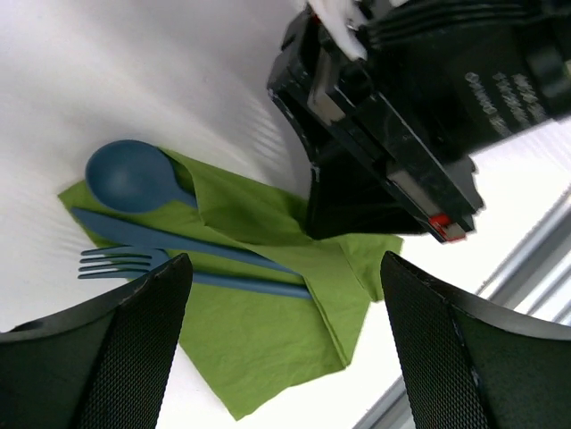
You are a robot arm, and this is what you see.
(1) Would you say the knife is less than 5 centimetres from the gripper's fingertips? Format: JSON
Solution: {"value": false}
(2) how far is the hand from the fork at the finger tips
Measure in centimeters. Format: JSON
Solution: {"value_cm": 10.5}
